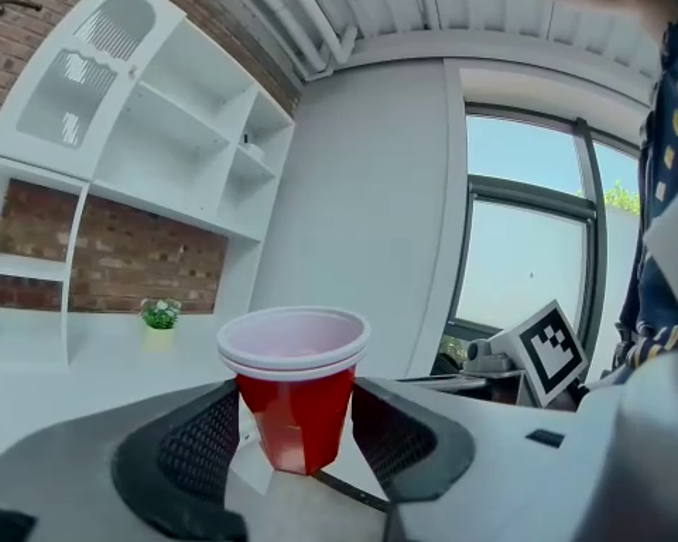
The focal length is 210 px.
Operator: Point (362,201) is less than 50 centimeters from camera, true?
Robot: nope
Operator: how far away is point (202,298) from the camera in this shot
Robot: roughly 100.5 centimeters
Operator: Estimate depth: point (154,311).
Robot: roughly 57.9 centimeters
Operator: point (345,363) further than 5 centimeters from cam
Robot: yep
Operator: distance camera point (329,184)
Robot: roughly 119.8 centimeters
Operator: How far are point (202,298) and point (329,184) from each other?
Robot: roughly 97.3 centimeters
